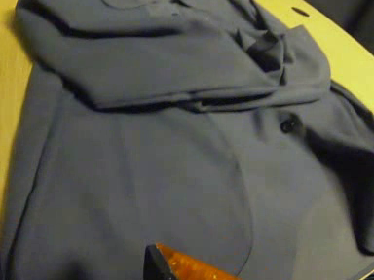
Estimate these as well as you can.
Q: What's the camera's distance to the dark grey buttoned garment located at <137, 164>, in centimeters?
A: 24.7
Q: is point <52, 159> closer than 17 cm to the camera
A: No
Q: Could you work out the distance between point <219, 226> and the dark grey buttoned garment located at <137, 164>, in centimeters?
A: 8.6
